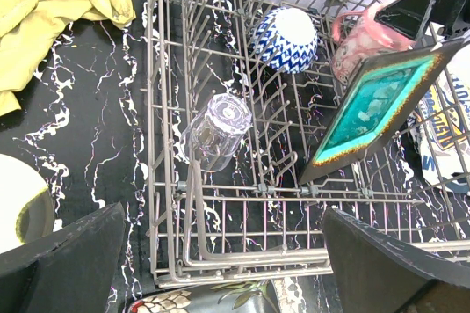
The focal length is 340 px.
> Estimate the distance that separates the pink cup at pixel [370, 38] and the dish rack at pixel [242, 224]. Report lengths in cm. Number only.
34.3
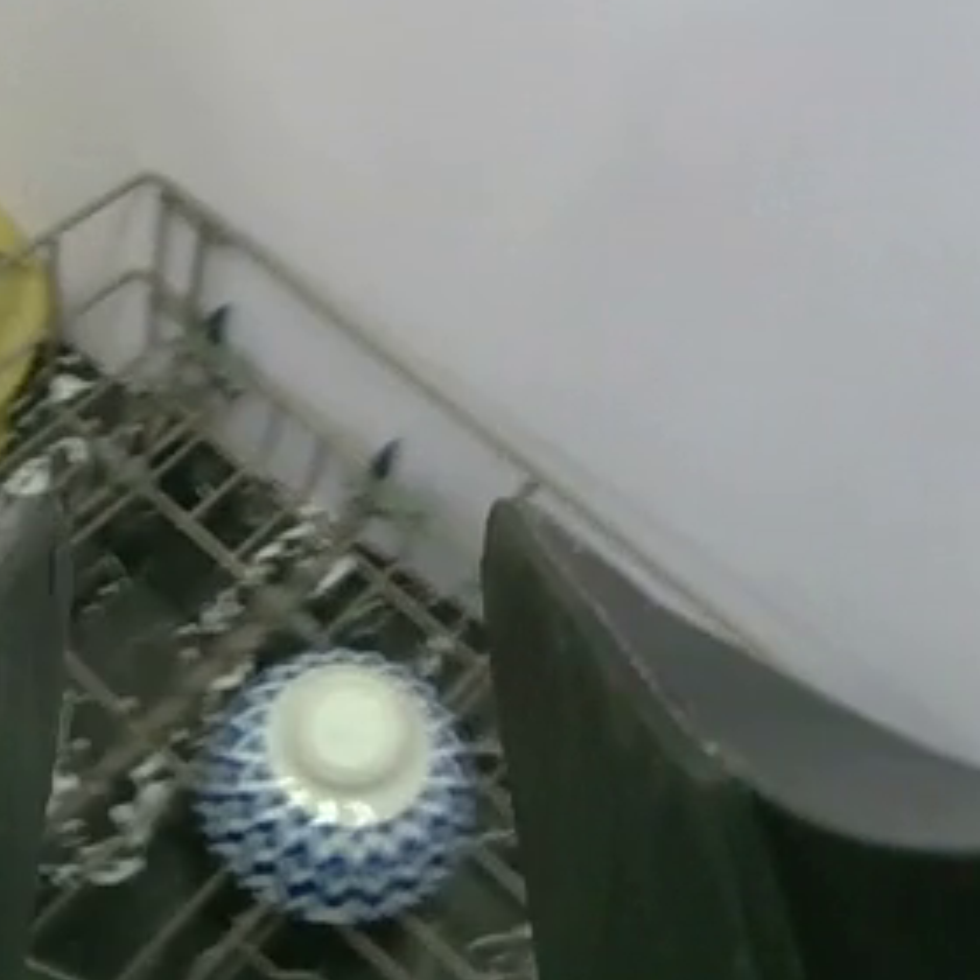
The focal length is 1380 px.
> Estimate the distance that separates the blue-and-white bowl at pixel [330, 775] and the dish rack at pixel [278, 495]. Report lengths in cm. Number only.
19.5
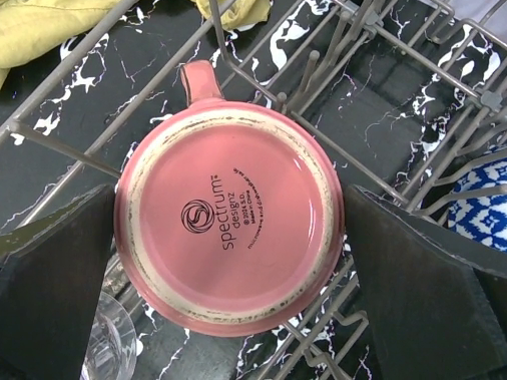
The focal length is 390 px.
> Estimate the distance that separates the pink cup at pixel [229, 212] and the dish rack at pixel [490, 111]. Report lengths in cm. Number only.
21.0
